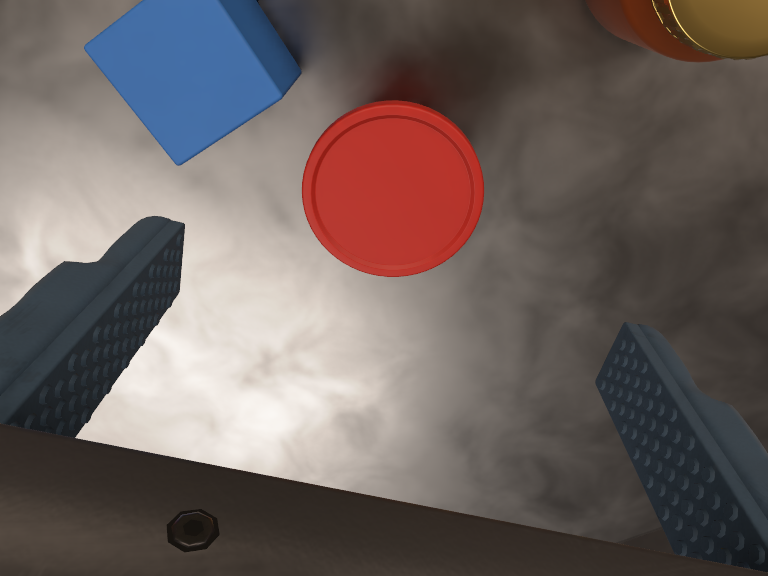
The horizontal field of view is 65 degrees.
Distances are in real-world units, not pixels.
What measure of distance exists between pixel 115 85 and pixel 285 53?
0.289 feet

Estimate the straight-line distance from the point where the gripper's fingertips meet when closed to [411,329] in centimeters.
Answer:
26.4

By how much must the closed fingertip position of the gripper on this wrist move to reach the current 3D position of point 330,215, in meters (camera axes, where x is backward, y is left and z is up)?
(-0.164, 0.033, 0.043)

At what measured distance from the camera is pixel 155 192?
0.37m

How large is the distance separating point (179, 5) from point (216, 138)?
58 millimetres

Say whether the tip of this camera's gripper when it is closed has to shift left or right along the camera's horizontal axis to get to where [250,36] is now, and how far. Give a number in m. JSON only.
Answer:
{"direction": "left", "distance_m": 0.066}

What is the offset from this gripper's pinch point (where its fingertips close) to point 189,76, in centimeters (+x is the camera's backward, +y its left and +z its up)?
(-12.0, 9.3, 10.1)

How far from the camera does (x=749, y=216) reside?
14.50 inches

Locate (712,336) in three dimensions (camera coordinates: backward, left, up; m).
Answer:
(-0.412, -0.226, -0.033)

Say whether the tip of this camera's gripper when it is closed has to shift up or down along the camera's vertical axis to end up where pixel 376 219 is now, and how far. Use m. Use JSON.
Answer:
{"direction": "up", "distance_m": 0.041}

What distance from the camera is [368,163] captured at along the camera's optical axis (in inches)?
11.91

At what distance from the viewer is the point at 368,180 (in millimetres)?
307

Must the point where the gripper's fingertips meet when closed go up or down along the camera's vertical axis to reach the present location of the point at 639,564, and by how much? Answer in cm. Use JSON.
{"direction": "down", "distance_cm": 2.5}

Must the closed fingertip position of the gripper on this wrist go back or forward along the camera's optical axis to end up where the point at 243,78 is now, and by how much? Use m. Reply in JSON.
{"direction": "forward", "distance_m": 0.120}

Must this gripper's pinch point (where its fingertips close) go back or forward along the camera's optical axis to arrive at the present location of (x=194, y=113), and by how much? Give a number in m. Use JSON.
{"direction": "forward", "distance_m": 0.128}

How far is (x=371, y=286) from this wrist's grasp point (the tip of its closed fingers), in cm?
24.6

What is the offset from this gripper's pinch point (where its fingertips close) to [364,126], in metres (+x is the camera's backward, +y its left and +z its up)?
(-0.141, 0.014, 0.084)

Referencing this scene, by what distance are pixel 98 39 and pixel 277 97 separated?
81 millimetres

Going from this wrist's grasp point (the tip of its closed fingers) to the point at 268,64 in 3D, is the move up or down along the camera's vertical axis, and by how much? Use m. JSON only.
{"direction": "up", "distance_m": 0.109}

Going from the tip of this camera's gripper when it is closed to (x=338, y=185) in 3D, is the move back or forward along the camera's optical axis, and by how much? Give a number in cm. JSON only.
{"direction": "forward", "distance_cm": 15.6}
